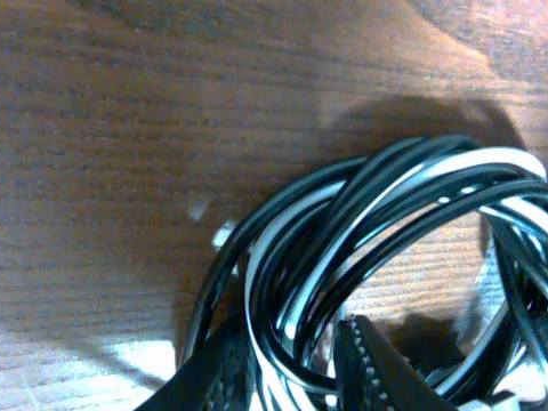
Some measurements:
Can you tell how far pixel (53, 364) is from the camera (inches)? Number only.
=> 3.4
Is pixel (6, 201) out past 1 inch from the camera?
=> yes
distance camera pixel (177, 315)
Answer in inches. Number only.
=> 3.5
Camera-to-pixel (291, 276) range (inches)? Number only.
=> 3.3
